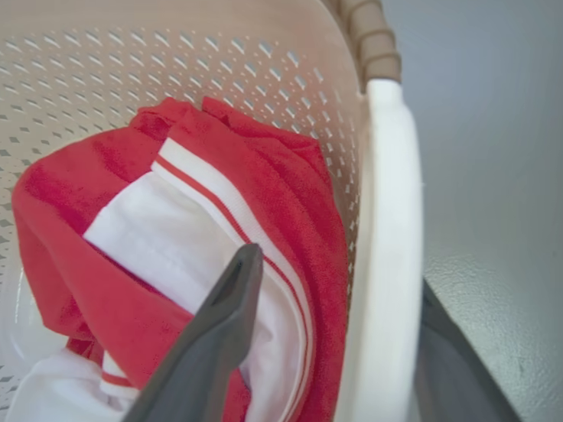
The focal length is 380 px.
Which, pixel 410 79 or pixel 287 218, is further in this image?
pixel 410 79

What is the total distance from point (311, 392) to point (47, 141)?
0.717ft

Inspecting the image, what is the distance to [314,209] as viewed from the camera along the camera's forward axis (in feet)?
0.567

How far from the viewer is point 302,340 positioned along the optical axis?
0.490 feet

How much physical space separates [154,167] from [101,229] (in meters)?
0.038

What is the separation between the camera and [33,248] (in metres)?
0.202

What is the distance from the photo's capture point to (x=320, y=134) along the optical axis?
0.593ft

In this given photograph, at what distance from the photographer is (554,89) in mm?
216

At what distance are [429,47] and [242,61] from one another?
0.144 metres

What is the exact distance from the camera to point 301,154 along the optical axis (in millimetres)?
188

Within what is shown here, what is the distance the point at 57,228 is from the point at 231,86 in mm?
109

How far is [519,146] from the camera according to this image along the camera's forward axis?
0.706ft

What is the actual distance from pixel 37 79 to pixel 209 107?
0.097 m

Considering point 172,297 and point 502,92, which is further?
point 502,92

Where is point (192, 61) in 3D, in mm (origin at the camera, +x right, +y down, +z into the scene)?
(-43, -72, 186)

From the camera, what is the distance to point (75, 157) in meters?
0.205

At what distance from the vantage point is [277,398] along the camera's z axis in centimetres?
14.4

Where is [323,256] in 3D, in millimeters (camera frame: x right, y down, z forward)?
(19, 20, 164)

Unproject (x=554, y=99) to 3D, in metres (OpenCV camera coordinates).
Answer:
(0.165, -0.068, 0.215)
